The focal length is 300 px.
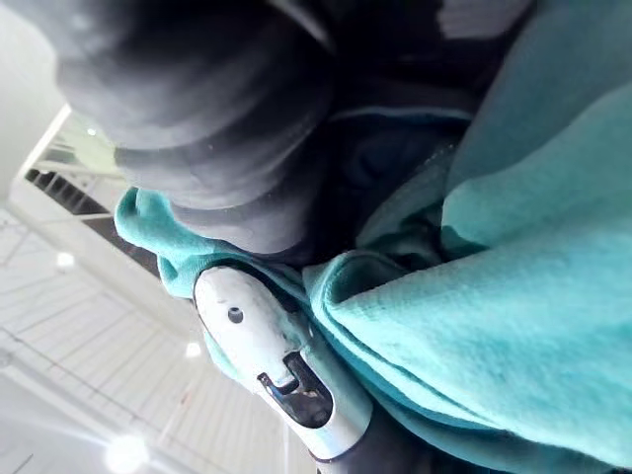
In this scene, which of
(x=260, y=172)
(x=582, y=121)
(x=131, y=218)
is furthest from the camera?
(x=131, y=218)

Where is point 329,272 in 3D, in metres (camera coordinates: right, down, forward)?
(0.005, 0.006, 0.071)

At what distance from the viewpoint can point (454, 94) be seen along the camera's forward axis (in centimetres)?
6.8

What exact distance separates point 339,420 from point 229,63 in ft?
0.32

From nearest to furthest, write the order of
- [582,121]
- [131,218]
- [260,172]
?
[582,121] → [260,172] → [131,218]

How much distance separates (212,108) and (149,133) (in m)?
0.01

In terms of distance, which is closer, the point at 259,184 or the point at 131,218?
the point at 259,184

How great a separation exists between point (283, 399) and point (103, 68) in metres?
0.09

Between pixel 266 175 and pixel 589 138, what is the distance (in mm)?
53

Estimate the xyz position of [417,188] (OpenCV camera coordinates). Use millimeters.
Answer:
(26, -14, 72)

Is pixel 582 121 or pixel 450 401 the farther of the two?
pixel 450 401

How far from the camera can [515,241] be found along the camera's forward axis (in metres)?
0.06

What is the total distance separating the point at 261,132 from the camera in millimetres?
58

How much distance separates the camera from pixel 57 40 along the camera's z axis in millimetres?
38

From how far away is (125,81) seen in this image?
0.04 m

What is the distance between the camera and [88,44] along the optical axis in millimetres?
39

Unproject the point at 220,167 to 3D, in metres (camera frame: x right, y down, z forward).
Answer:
(-0.018, -0.016, 0.060)

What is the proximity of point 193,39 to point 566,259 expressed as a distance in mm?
63

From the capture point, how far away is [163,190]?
0.215ft

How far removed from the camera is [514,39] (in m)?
0.05

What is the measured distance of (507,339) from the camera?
0.06m

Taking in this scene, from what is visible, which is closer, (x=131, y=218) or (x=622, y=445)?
(x=622, y=445)
